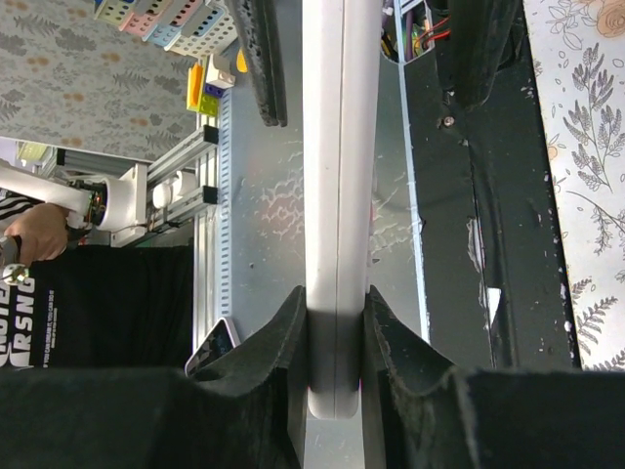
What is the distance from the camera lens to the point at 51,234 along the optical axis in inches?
32.88

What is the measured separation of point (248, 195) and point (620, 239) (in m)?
0.480

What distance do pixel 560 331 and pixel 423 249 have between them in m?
0.136

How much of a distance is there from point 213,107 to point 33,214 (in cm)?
41.2

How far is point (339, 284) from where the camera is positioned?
0.366 feet

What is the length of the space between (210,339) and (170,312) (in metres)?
0.341

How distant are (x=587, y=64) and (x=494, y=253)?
0.520 feet

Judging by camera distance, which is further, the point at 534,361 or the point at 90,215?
the point at 90,215

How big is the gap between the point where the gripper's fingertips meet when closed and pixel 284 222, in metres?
0.421

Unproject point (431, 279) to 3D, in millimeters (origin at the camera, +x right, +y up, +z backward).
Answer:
(110, -42, -384)

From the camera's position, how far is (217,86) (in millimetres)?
736

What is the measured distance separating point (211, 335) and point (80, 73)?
173.8 cm

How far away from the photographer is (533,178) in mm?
326

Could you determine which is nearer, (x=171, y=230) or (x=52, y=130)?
(x=171, y=230)

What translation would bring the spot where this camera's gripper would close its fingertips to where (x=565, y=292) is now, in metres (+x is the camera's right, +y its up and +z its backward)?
(0.180, -0.023, -0.151)

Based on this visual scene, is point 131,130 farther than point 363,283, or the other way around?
point 131,130

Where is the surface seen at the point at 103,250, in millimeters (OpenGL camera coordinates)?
(-447, -35, -928)

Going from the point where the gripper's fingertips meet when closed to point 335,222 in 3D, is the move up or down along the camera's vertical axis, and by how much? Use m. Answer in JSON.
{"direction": "up", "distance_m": 0.023}

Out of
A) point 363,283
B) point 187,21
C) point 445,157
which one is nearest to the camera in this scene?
point 363,283

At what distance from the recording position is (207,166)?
0.748 m

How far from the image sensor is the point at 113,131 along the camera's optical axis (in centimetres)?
194.5

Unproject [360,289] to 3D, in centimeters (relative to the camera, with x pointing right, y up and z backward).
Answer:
(1.3, -1.5, -11.4)

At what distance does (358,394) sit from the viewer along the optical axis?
0.439 ft

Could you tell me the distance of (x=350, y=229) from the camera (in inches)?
4.11

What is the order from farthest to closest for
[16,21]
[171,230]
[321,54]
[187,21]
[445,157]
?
[16,21], [171,230], [187,21], [445,157], [321,54]

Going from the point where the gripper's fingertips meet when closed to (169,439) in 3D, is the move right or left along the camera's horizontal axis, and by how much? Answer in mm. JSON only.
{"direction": "left", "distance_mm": 19}

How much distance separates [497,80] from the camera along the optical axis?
35.7 cm
